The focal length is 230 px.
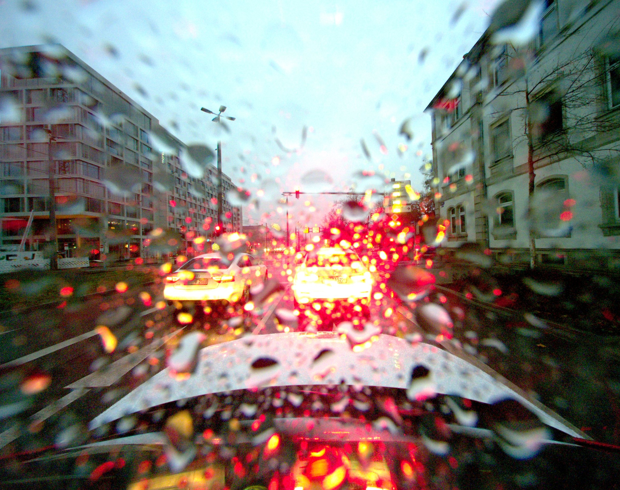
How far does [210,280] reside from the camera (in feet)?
17.1

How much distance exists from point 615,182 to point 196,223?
81.3m

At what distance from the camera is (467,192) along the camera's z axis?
14626 mm

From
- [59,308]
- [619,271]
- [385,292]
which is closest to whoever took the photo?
[385,292]

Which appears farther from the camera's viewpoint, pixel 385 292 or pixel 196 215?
pixel 196 215

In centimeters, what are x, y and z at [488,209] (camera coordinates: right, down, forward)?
(979, -187, 1303)

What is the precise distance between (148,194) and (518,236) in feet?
224

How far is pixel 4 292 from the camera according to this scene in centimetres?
916

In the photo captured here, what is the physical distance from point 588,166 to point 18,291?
21.9 m

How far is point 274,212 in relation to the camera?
4870 cm

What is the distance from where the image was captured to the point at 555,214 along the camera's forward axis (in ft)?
32.3

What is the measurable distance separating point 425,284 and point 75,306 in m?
10.9

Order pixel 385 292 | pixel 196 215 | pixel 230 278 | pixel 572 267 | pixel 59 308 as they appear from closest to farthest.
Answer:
pixel 385 292, pixel 230 278, pixel 59 308, pixel 572 267, pixel 196 215

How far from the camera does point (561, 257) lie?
929 centimetres

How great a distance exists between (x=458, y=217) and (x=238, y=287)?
51.3 feet

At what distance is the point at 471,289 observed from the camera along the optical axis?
22.5ft

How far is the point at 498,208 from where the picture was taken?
41.0ft

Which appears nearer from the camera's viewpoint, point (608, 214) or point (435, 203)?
point (608, 214)

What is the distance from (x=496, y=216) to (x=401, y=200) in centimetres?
541

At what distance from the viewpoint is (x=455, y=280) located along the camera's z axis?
25.7 feet

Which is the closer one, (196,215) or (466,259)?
(466,259)

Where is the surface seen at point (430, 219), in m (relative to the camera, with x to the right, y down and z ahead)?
(7.78, -1.59, 15.55)

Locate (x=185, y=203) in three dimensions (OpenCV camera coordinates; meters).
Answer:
(-37.75, -11.71, 67.93)
